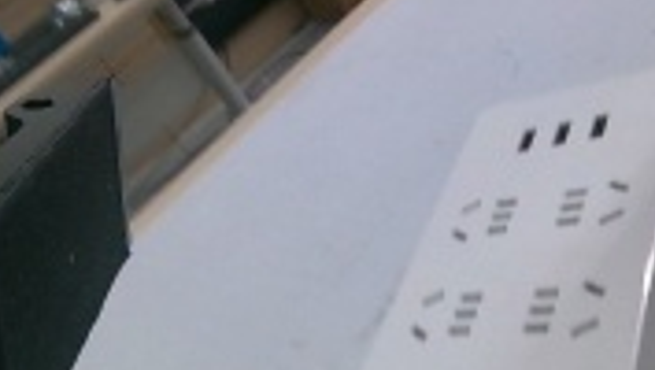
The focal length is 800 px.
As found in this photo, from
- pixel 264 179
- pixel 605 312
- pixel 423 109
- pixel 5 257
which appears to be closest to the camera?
pixel 5 257

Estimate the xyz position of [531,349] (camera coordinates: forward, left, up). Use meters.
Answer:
(0.221, -0.055, -0.044)

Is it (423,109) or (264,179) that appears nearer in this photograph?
(423,109)

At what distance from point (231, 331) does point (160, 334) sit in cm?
5.1

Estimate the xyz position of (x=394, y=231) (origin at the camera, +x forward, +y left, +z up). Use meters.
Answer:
(0.357, -0.029, -0.020)

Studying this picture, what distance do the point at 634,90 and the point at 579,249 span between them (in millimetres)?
77

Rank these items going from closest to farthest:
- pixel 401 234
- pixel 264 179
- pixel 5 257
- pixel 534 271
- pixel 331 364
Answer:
1. pixel 5 257
2. pixel 534 271
3. pixel 331 364
4. pixel 401 234
5. pixel 264 179

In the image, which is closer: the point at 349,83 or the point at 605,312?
the point at 605,312

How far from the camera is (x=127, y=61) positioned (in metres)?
2.240

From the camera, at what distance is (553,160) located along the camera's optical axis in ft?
0.915

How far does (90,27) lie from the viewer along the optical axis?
4.981 ft

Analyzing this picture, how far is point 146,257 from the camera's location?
478mm

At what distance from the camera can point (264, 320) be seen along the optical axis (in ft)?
1.179

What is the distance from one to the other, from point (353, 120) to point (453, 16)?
10.2 cm

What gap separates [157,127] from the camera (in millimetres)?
2036

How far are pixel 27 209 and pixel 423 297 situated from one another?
196 mm

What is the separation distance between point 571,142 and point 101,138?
216 mm

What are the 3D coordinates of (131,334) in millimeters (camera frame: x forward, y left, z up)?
(416, 100, -76)

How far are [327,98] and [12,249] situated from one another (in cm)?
44.4

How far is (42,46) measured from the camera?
5.341ft

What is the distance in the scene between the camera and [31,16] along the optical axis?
194.3cm

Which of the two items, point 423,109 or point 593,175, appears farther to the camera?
point 423,109

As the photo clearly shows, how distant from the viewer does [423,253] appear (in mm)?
280
